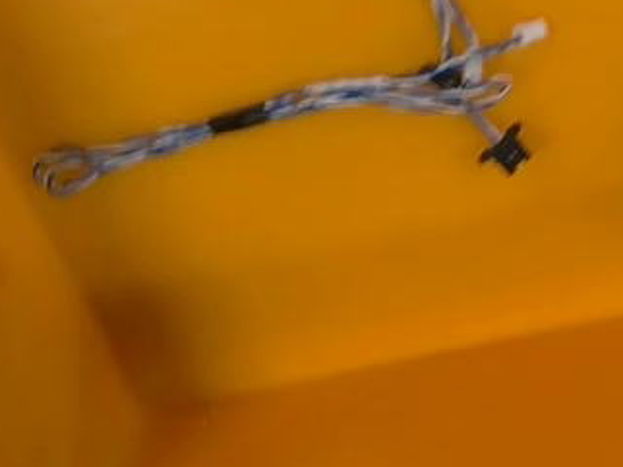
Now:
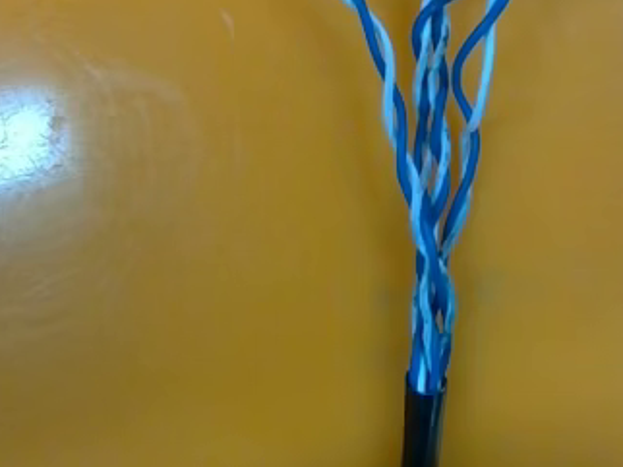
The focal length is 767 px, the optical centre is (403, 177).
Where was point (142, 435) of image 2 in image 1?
out of view
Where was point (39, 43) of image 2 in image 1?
out of view
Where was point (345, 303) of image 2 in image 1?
out of view
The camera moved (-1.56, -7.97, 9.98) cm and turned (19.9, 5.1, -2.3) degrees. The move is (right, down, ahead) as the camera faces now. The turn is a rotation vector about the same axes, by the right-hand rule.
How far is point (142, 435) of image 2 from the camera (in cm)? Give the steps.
Same point in image 1: out of view, so can't triangulate
Estimated depth ~ 10.3 cm
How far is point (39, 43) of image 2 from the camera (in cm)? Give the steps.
Same point in image 1: out of view, so can't triangulate
Estimated depth ~ 9.9 cm
